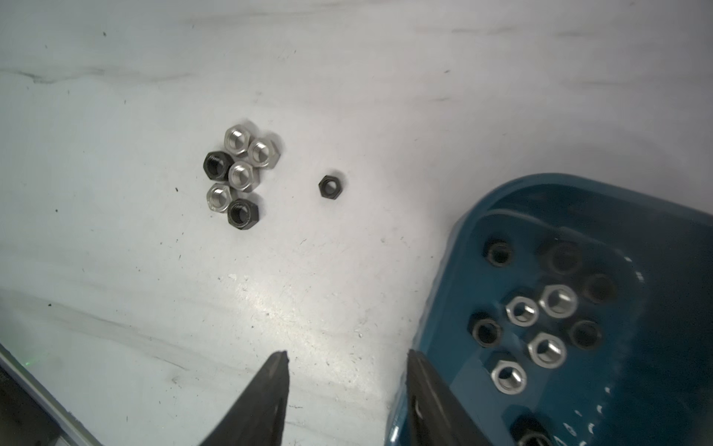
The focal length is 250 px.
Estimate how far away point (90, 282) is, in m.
0.26
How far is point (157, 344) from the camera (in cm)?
24.4
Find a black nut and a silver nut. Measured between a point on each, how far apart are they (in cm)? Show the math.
Black nut: at (243, 216), depth ≈ 22.9 cm
Silver nut: at (546, 347), depth ≈ 18.9 cm
Gap across the image ≈ 26.4 cm
Depth gap = 22.9 − 18.9 = 4.0 cm
Total distance = √(gap across the image² + depth gap²) = √(26.4² + 4.0²) = 26.7 cm
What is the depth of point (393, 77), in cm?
21.3
